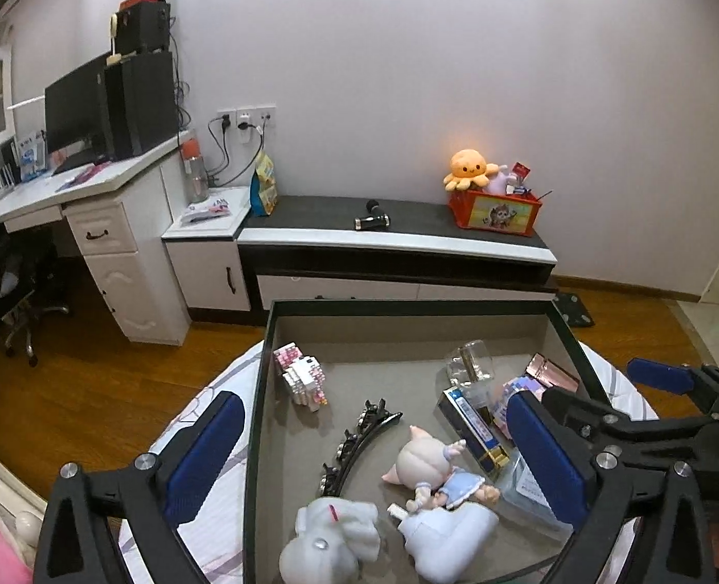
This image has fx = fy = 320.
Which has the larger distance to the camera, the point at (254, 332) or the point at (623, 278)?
point at (623, 278)
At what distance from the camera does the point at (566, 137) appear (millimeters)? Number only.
1062
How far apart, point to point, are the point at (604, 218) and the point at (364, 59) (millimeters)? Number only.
1415
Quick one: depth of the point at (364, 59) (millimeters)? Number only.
937
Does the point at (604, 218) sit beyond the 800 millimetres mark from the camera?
yes
